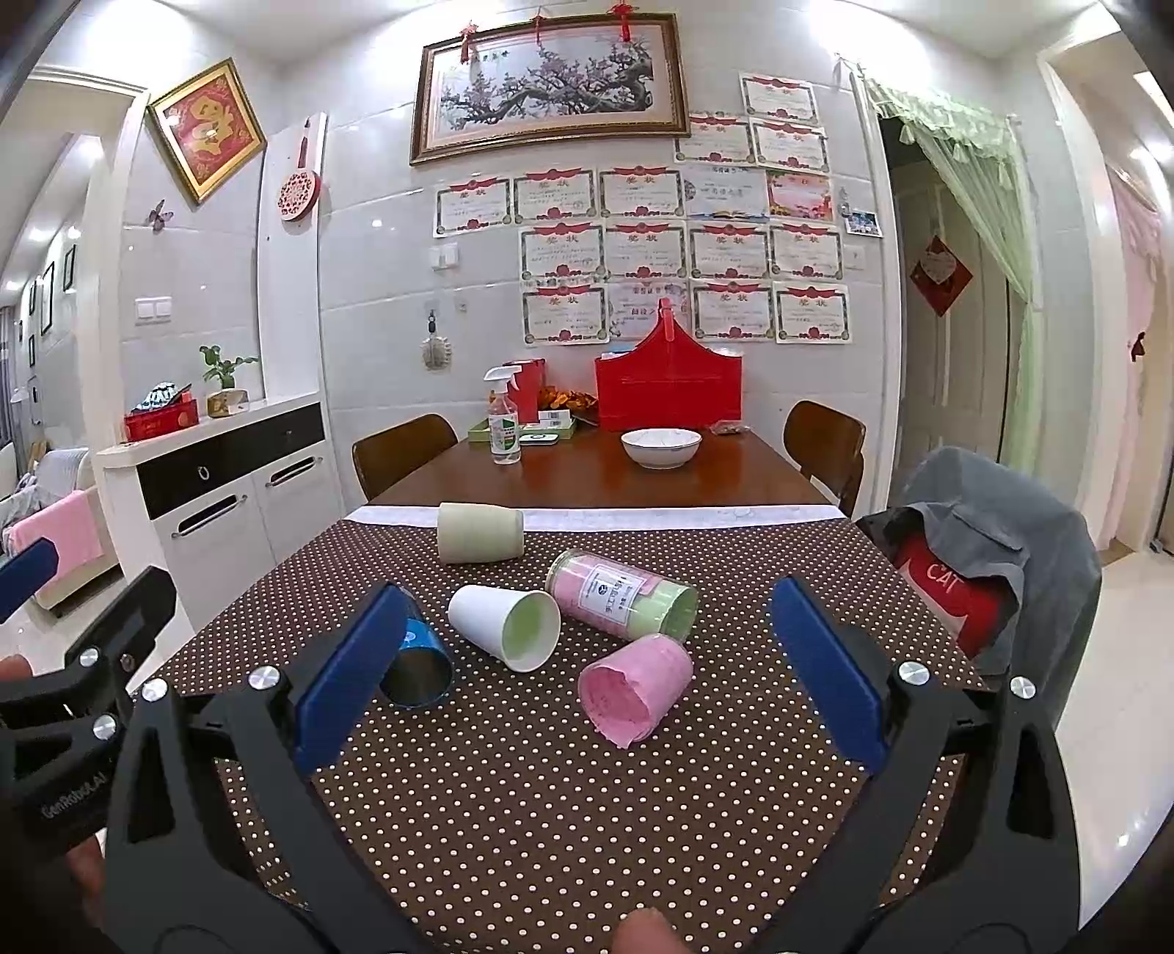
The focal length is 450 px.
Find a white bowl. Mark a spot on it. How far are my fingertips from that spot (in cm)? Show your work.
Where the fingertips would meet: pixel (594, 577), depth ≈ 12.9 cm
White bowl: pixel (661, 448), depth ≈ 88.2 cm
Forward = object depth - fingertip depth = 88.2 - 12.9 = 75.3 cm
Right of the fingertips ≈ 13.8 cm
Down from the fingertips ≈ -4.5 cm
Distance = √(forward² + right² + down²) = √(75.3² + 13.8² + (-4.5)²) = 76.7 cm
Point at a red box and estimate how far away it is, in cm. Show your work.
Position in the image: (668, 390)
Opposite edges: (594, 366), (742, 365)
Apparent size = √((742 - 594)² + (366 - 365)²) = 148 px
True size ≈ 42.3 cm
Distance from the camera = focal length · true size / apparent size = 450 · 42.3 / 148 = 128.6 cm
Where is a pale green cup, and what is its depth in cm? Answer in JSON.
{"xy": [481, 534], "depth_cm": 54.0}
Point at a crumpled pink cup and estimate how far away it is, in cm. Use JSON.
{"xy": [635, 687], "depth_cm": 27.5}
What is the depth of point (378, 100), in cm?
123.2
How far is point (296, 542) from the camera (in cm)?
136.2
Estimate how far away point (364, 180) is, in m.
1.332
